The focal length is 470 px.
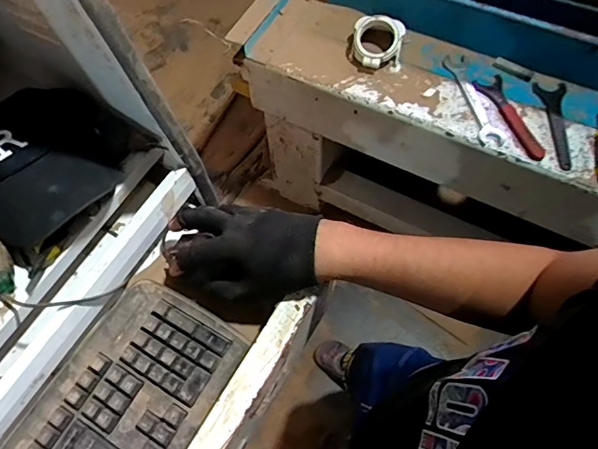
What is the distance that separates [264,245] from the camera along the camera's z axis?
453 mm

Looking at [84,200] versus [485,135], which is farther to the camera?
[485,135]

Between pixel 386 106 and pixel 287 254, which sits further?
pixel 386 106

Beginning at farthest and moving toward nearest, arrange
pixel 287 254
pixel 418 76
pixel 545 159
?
pixel 418 76 > pixel 545 159 > pixel 287 254

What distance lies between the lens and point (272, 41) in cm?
122.6

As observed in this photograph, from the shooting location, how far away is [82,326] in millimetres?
481

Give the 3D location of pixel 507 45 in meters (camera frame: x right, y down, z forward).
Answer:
(0.477, -0.409, 1.098)

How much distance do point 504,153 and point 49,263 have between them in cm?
93.2

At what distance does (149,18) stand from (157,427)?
2246 millimetres

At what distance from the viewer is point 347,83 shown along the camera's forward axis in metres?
1.16

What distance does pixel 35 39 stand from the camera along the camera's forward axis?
1.691 ft

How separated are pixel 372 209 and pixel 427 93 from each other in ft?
1.72

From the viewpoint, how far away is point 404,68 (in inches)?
45.71

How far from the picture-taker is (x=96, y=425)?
46.0cm

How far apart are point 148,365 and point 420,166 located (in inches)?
36.57

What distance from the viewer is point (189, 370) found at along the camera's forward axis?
480 millimetres

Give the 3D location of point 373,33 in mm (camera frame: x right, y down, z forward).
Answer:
(186, -476, 1183)

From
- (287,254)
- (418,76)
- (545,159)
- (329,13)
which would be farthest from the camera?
(329,13)

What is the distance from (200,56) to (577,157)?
61.33 inches

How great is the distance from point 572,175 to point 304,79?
646 millimetres

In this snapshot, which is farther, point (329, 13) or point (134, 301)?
point (329, 13)

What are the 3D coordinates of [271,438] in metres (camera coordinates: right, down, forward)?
(-0.087, 0.665, 1.463)

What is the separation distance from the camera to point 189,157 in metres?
0.53
